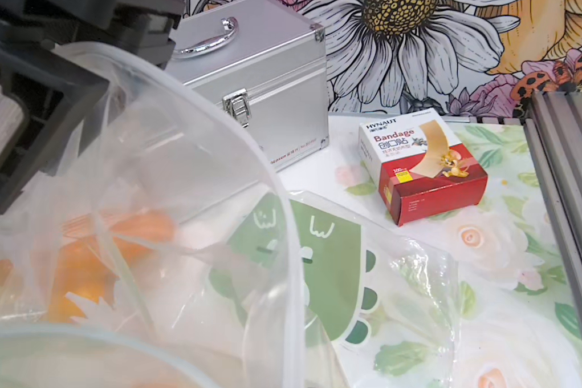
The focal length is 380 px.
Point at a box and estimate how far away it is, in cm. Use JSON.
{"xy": [427, 174], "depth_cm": 44.0}
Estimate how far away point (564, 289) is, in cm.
38.2
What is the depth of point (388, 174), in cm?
44.6
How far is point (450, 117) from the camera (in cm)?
65.0
